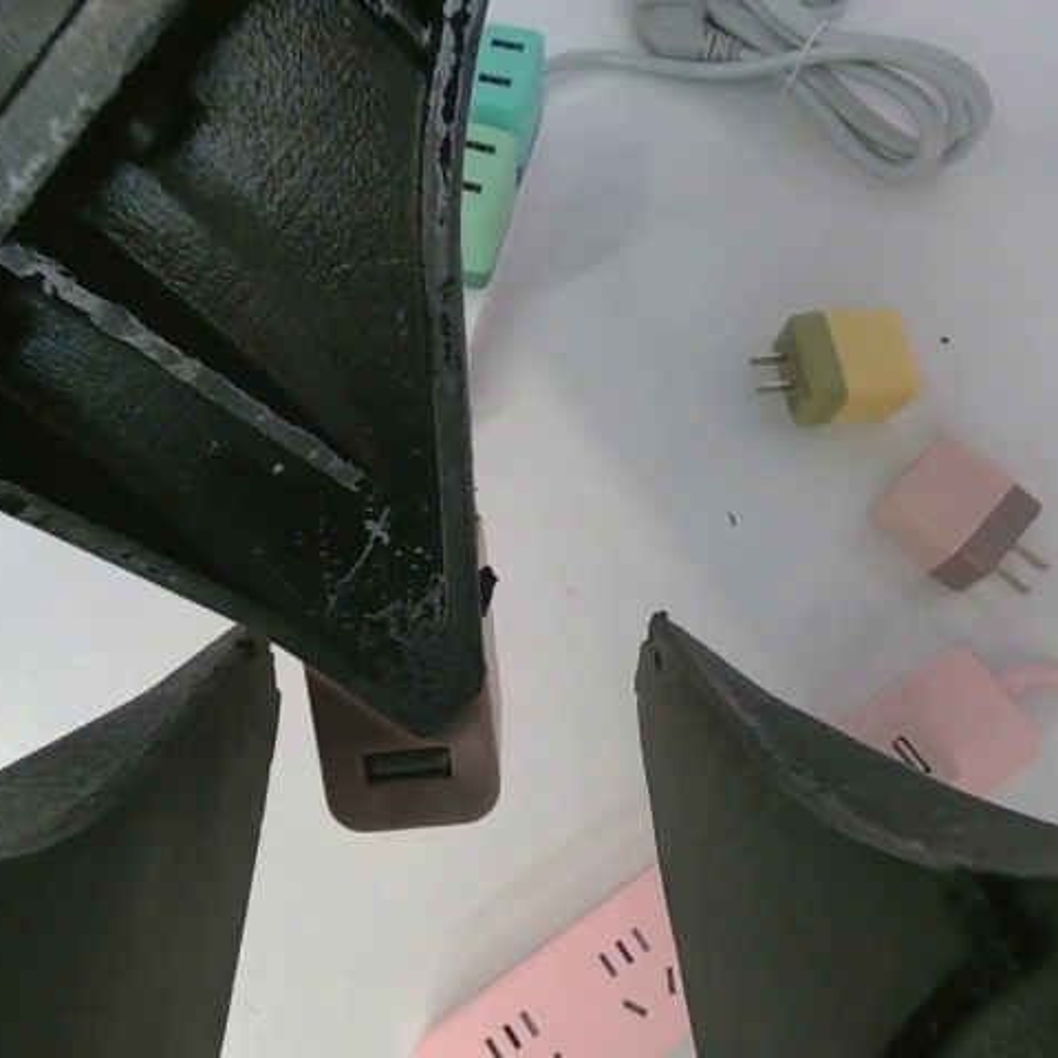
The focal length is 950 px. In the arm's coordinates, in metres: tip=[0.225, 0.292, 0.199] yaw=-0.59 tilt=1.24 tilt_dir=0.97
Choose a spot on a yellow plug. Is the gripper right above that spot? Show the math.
Yellow plug: at (845, 366)
Where the gripper would land: (458, 636)
Error right in the picture ≈ 0.152 m
Error up in the picture ≈ 0.149 m
Picture right, in the arm's axes = (cos(yaw), sin(yaw)) = (cos(-0.59), sin(-0.59)) = (0.831, -0.556)
Picture up, in the arm's axes = (-sin(yaw), cos(yaw)) = (0.556, 0.831)
Move = error right · picture right + error up · picture up = 0.152 · (0.831, -0.556) + 0.149 · (0.556, 0.831) = (0.209, 0.039) m
Goal = tip + move = (0.225, 0.292) + (0.209, 0.039) = (0.434, 0.331) m
Length of the move = √(0.209² + 0.039²) = 0.213 m
Lined up (within 0.02 m)? 0.213 ≥ 0.02, so no
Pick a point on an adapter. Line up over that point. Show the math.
Adapter: at (408, 776)
Where the gripper would land: (458, 636)
Error right in the picture ≈ -0.007 m
Error up in the picture ≈ -0.022 m
Picture right, in the arm's axes = (cos(yaw), sin(yaw)) = (cos(-0.59), sin(-0.59)) = (0.831, -0.556)
Picture up, in the arm's axes = (-sin(yaw), cos(yaw)) = (0.556, 0.831)
Move = error right · picture right + error up · picture up = -0.007 · (0.831, -0.556) + (-0.022) · (0.556, 0.831) = (-0.018, -0.014) m
Goal = tip + move = (0.225, 0.292) + (-0.018, -0.014) = (0.207, 0.278) m
Length of the move = √((-0.018)² + (-0.014)²) = 0.023 m
Lined up before moving (within 0.02 m)? 0.023 ≥ 0.02, so no
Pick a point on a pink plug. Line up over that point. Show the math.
Pink plug: at (962, 514)
Where the gripper would land: (458, 636)
Error right in the picture ≈ 0.188 m
Error up in the picture ≈ 0.088 m
Picture right, in the arm's axes = (cos(yaw), sin(yaw)) = (cos(-0.59), sin(-0.59)) = (0.831, -0.556)
Picture up, in the arm's axes = (-sin(yaw), cos(yaw)) = (0.556, 0.831)
Move = error right · picture right + error up · picture up = 0.188 · (0.831, -0.556) + 0.088 · (0.556, 0.831) = (0.205, -0.031) m
Goal = tip + move = (0.225, 0.292) + (0.205, -0.031) = (0.430, 0.261) m
Length of the move = √(0.205² + (-0.031)²) = 0.207 m
Lined up before moving (within 0.02 m)? 0.207 ≥ 0.02, so no
